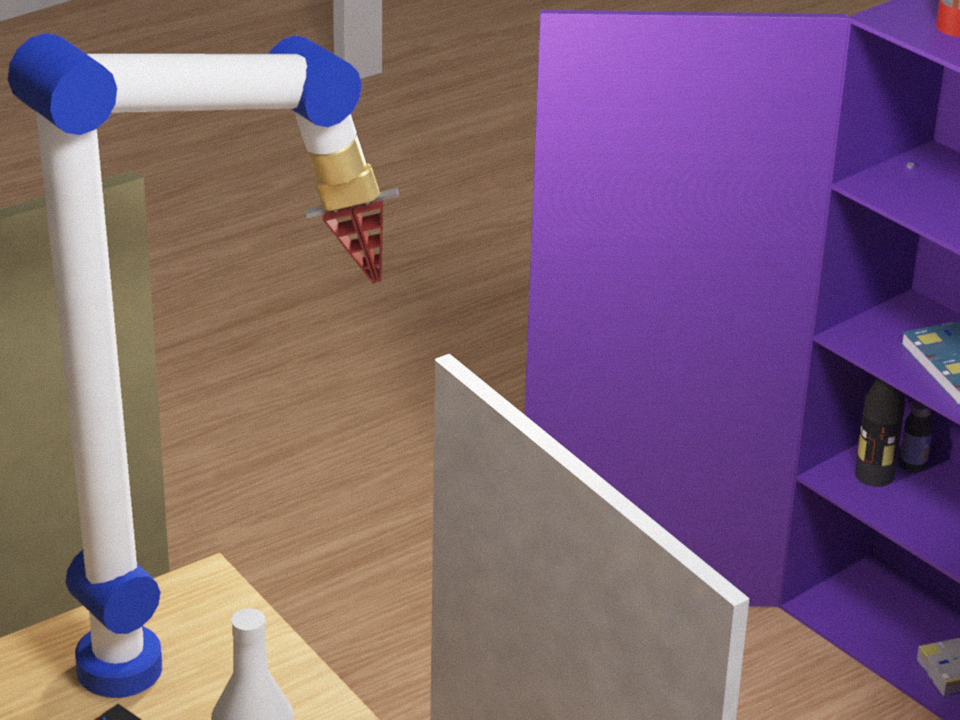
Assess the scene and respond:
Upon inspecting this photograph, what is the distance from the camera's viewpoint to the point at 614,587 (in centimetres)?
252.8

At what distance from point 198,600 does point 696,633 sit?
559 mm

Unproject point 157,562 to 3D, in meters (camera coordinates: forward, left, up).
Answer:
(2.801, 0.391, -0.246)

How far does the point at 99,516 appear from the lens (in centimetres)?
231.4

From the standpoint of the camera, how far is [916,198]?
3.225 metres

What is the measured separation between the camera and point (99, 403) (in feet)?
7.348

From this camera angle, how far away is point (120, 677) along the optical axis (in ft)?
7.900

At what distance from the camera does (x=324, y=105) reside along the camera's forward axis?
2.277 m

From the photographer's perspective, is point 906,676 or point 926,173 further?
point 906,676

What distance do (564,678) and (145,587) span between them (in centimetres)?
55.6

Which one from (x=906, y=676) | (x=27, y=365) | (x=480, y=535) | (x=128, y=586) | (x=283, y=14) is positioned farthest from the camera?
(x=283, y=14)

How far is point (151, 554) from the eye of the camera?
9.152 ft

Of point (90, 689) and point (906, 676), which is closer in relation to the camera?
point (90, 689)

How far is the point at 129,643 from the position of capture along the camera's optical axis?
2414 millimetres

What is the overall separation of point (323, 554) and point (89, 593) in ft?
4.613

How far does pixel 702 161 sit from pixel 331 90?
3.483 feet

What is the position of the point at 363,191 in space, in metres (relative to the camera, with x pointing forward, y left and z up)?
(2.368, 0.119, 0.173)

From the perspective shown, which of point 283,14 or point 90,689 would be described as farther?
point 283,14

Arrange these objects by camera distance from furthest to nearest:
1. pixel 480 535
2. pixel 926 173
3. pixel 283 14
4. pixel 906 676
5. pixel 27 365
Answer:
pixel 283 14 > pixel 906 676 > pixel 926 173 > pixel 480 535 > pixel 27 365

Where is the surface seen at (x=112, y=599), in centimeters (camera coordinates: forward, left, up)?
(235.2, 37.4, -24.4)

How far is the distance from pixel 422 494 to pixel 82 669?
152.6 cm

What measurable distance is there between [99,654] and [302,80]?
645 millimetres

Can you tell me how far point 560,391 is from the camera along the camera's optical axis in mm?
3442
